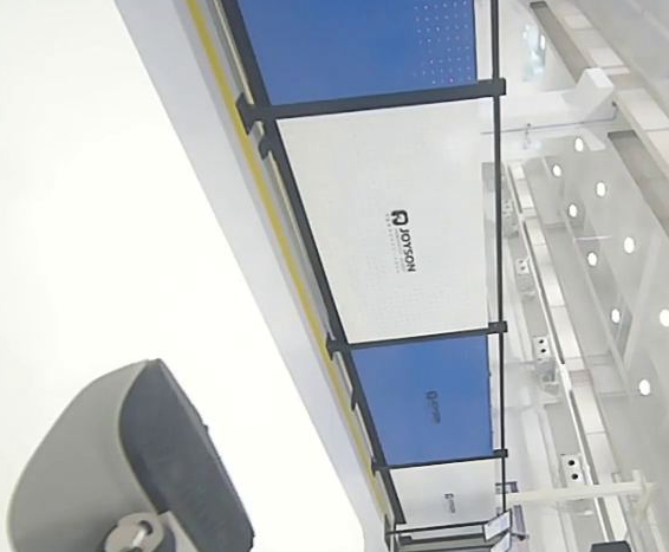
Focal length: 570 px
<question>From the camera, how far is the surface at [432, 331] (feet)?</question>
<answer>9.3 feet.</answer>
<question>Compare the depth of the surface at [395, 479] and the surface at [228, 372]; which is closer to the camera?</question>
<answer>The surface at [228, 372].</answer>
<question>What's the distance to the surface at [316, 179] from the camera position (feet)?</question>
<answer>8.5 feet.</answer>
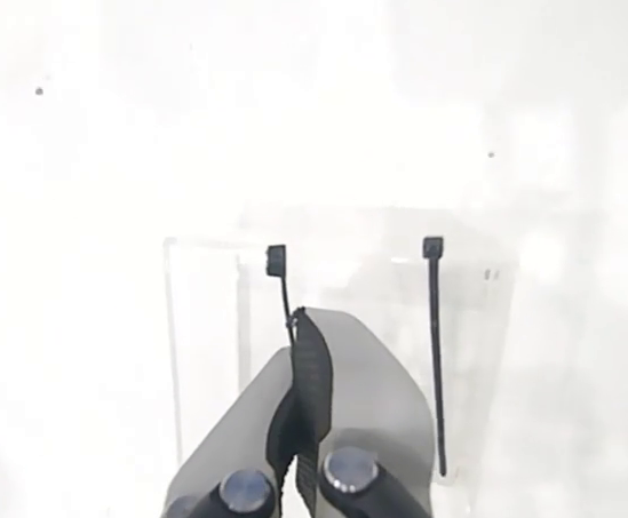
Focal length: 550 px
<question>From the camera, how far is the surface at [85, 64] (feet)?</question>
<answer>0.6 feet.</answer>
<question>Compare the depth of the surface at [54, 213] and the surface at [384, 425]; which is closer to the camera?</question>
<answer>The surface at [384, 425].</answer>
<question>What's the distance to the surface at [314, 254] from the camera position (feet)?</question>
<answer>0.6 feet.</answer>
